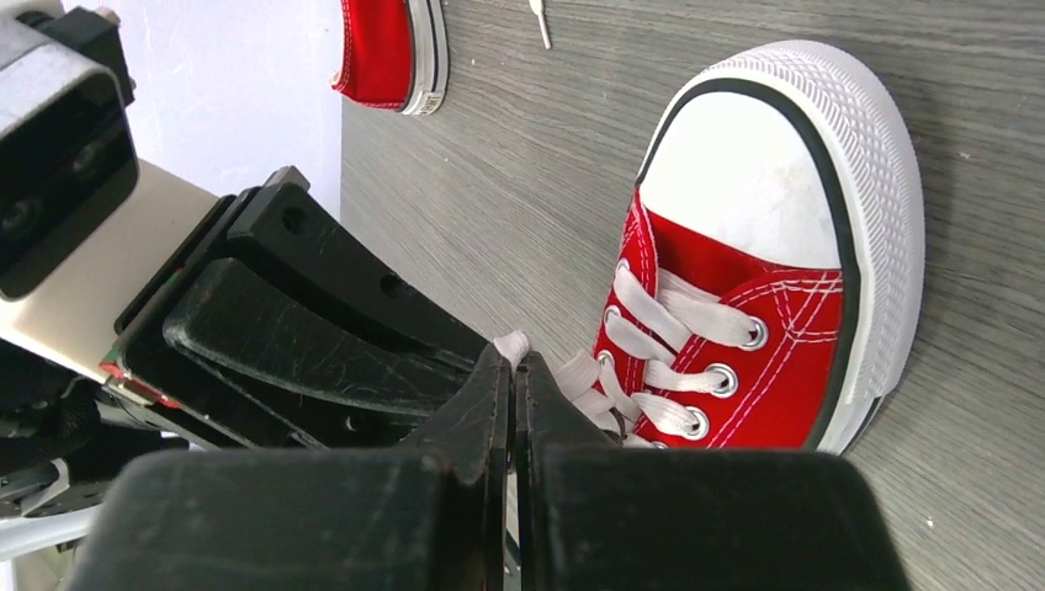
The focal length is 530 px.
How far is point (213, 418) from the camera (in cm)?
13.4
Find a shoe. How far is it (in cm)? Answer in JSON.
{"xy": [759, 314], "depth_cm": 14.1}
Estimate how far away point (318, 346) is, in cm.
13.8
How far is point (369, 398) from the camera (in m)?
0.140
